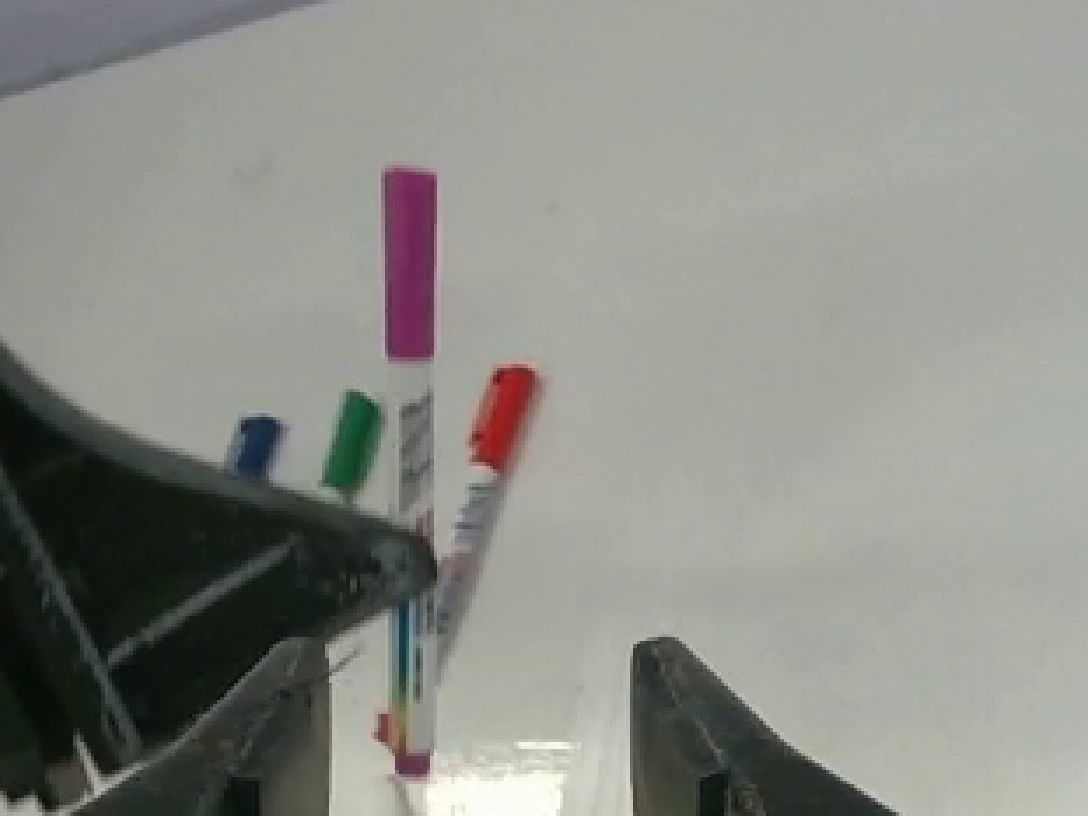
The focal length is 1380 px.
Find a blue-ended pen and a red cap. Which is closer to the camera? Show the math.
Blue-ended pen: at (260, 436), depth ≈ 52.8 cm
Red cap: at (509, 400), depth ≈ 47.6 cm
Depths: 47.6 < 52.8
Answer: red cap
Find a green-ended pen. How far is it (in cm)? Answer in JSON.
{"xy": [362, 418], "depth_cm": 50.6}
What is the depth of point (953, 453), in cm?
39.9
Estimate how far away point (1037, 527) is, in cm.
37.5
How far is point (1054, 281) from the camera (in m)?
0.412
